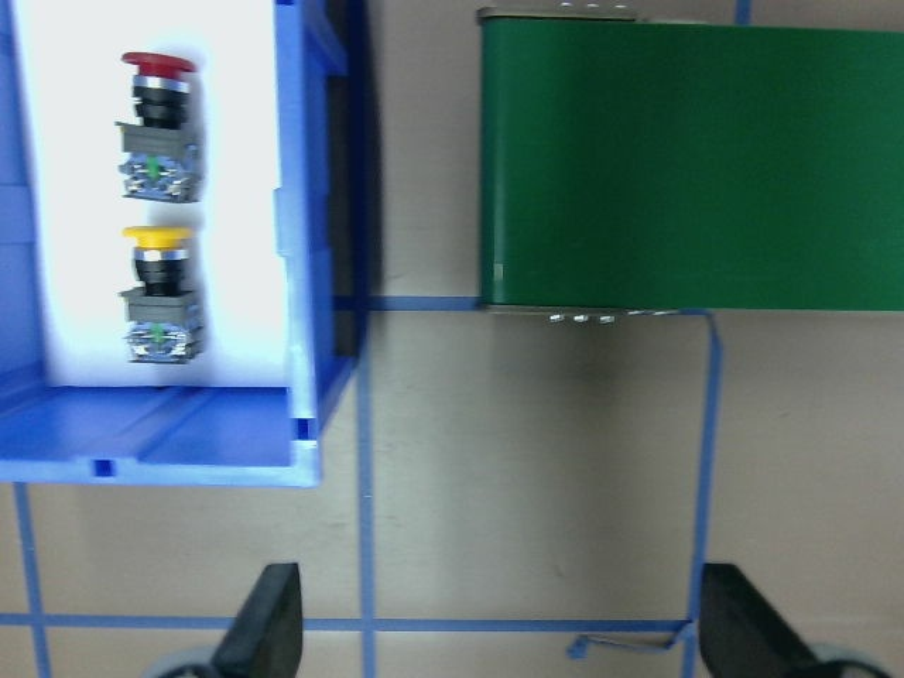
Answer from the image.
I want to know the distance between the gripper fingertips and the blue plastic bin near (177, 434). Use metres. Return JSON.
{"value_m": 0.258}

